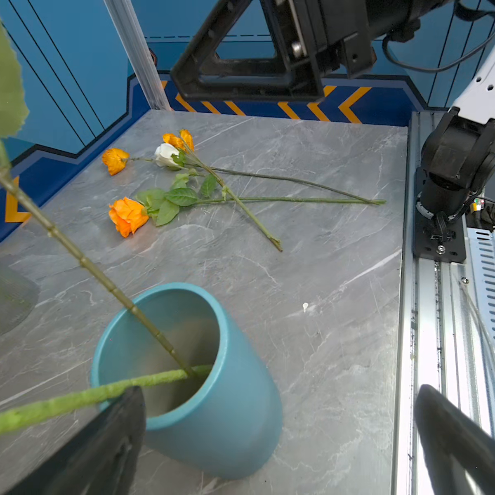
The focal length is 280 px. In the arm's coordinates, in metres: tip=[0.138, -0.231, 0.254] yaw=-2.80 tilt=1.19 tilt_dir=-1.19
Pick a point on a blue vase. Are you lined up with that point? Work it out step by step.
Blue vase: at (218, 425)
Spot straight below the gripper: (303, 468)
Error right in the picture ~ -0.040 m
Error up in the picture ~ 0.006 m
Picture right, in the arm's axes = (cos(yaw), sin(yaw)) = (cos(-2.80), sin(-2.80)) = (-0.942, -0.335)
Picture up, in the arm's axes = (-sin(yaw), cos(yaw)) = (0.335, -0.942)
Move = error right * picture right + error up * picture up = -0.040 * (-0.942, -0.335) + 0.006 * (0.335, -0.942) = (0.040, 0.008) m
Goal = tip + move = (0.138, -0.231) + (0.040, 0.008) = (0.178, -0.223) m
Distance to move = sqrt(0.040**2 + 0.008**2) = 0.041 m
Lined up (within 0.02 m)? 0.041 >= 0.02, so no
